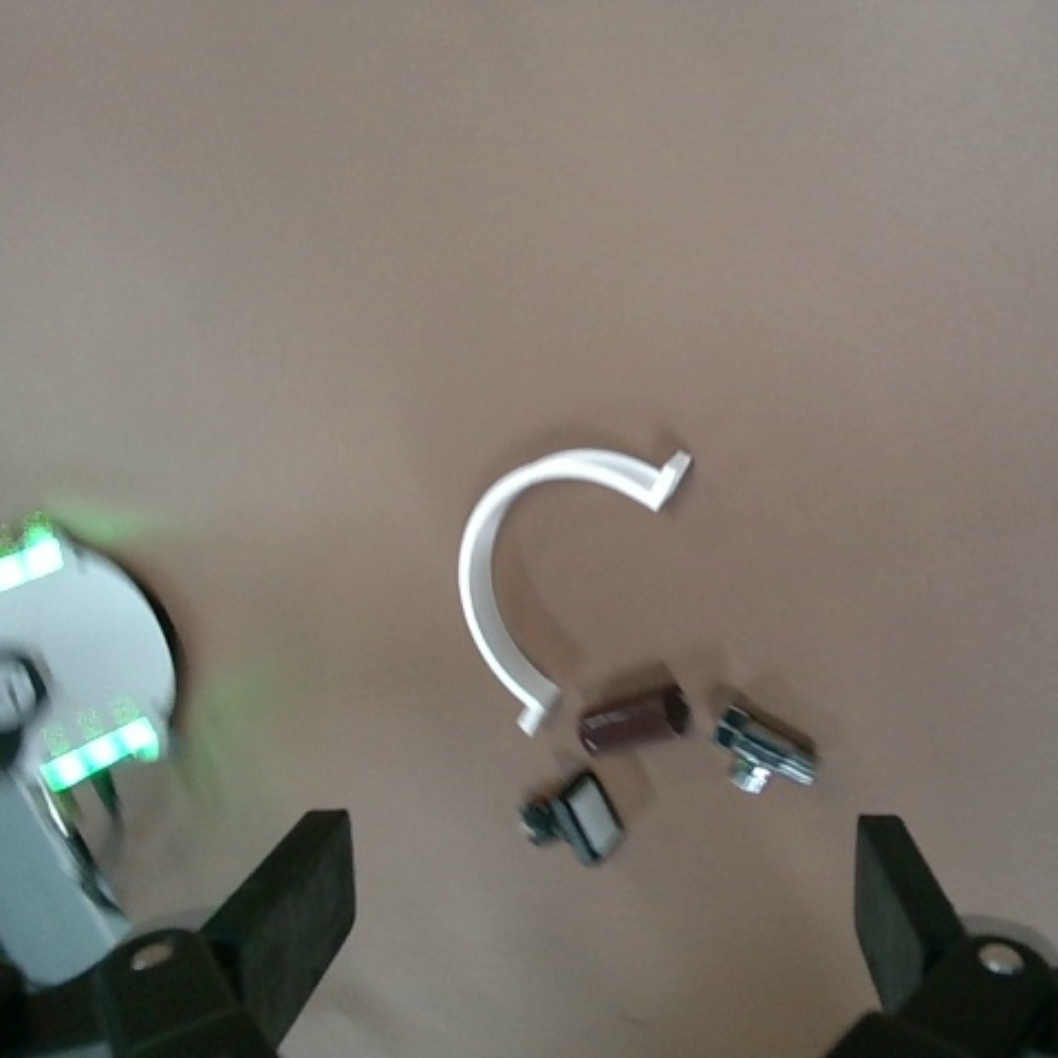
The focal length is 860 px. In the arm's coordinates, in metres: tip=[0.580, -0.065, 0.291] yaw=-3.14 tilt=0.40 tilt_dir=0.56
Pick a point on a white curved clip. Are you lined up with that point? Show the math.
White curved clip: pixel (618, 472)
Where the gripper would land: (834, 495)
Error right in the image ≈ -0.110 m
Error up in the image ≈ 0.009 m
Image right, in the arm's axes = (cos(yaw), sin(yaw)) = (cos(-3.14), sin(-3.14)) = (-1.000, -0.002)
Image up, in the arm's axes = (-sin(yaw), cos(yaw)) = (0.002, -1.000)
Move = error right × image right + error up × image up = -0.110 × (-1.000, -0.002) + 0.009 × (0.002, -1.000) = (0.110, -0.009) m
Target = tip + move = (0.580, -0.065) + (0.110, -0.009) = (0.690, -0.074) m
Length of the move = √(0.110² + (-0.009)²) = 0.110 m
Lined up (within 0.02 m)? 0.110 ≥ 0.02, so no
